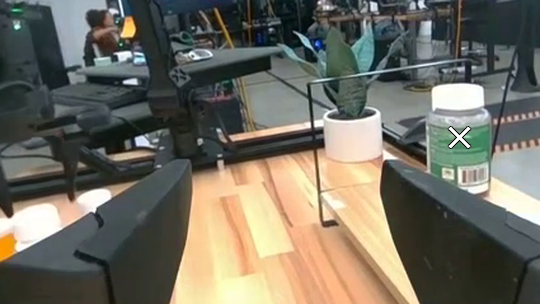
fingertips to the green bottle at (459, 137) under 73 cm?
Yep.

